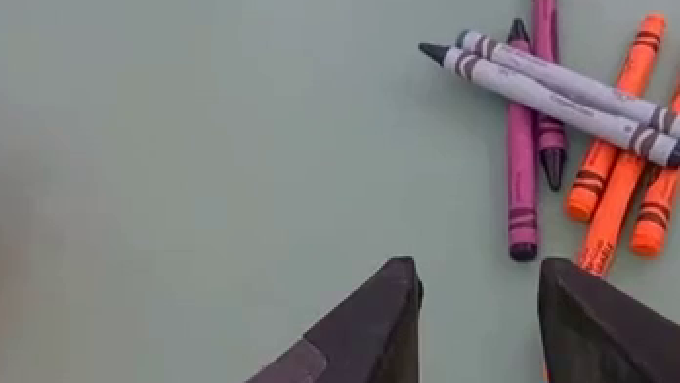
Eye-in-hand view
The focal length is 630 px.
measured depth of the spot at (43, 286): 21.1cm
viewer distance to the spot at (444, 260): 18.5cm
the spot at (294, 170) z distance from camera: 21.4cm
camera-to-spot at (591, 28) distance: 21.7cm
depth to the spot at (227, 182): 21.7cm
depth of the spot at (86, 264): 21.2cm
the spot at (219, 182) camera depth: 21.7cm
